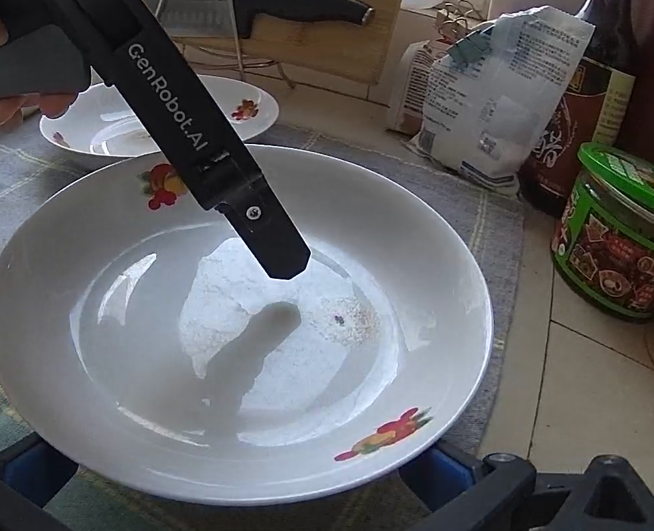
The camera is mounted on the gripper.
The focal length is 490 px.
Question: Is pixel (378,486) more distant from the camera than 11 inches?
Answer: no

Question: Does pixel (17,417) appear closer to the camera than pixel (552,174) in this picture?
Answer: yes

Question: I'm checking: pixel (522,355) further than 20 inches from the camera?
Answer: no

